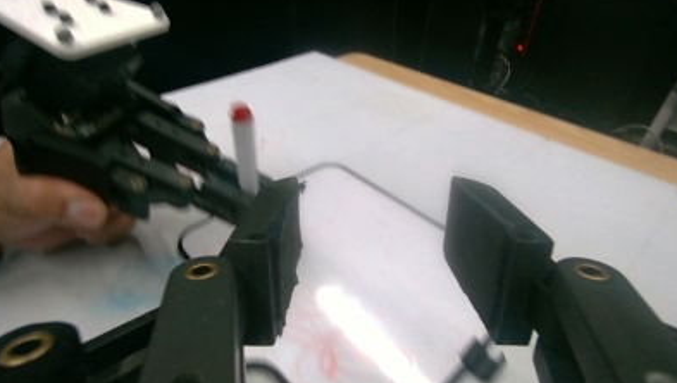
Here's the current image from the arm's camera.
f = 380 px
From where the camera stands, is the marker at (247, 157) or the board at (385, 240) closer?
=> the marker
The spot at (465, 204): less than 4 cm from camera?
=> no
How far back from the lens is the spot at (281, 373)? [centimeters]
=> 19.6 cm
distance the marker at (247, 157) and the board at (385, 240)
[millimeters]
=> 129 mm
